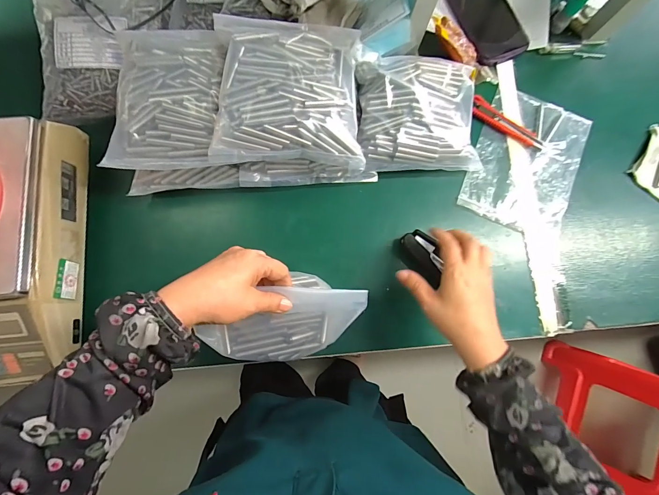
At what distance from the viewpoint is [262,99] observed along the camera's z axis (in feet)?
1.252

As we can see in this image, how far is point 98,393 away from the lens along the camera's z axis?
219 mm

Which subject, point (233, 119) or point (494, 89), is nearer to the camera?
point (233, 119)

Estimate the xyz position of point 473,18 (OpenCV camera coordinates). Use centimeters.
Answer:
(37.7, -60.1, 86.2)

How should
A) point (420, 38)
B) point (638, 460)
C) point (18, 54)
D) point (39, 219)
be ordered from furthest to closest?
point (638, 460) → point (18, 54) → point (420, 38) → point (39, 219)

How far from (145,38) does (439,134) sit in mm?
396

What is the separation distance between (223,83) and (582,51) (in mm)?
562

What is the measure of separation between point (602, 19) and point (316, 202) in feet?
1.654

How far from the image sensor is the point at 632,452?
1.124 m

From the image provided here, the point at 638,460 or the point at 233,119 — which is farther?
the point at 638,460

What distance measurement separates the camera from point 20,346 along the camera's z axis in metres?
0.385

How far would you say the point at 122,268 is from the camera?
461 mm

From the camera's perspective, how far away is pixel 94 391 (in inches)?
8.58

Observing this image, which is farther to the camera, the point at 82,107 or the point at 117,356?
the point at 82,107

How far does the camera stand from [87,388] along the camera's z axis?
21.6 cm

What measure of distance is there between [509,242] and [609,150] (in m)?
0.218

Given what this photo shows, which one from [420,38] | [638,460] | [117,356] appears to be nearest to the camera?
[117,356]

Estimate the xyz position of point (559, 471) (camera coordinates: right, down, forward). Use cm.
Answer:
(17.7, 17.2, 25.2)

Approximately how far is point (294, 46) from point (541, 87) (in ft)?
1.301

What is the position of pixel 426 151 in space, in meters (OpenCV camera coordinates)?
(0.128, -0.126, 0.432)

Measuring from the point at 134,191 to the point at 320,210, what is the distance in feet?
0.840

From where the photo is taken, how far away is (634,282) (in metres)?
0.455

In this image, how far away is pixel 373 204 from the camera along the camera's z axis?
1.537ft
